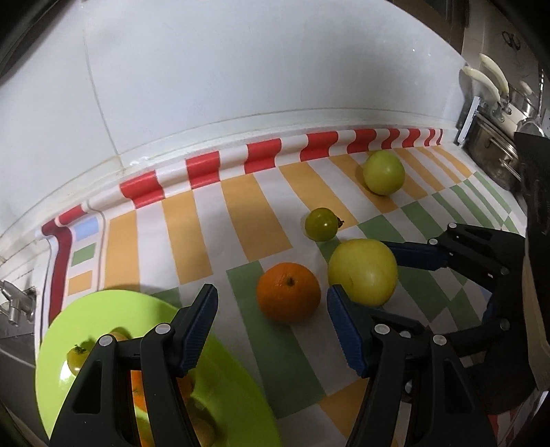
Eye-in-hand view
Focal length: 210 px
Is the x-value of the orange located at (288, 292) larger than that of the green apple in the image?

no

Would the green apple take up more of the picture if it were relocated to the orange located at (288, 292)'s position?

yes

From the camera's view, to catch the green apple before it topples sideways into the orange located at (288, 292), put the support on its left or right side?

left

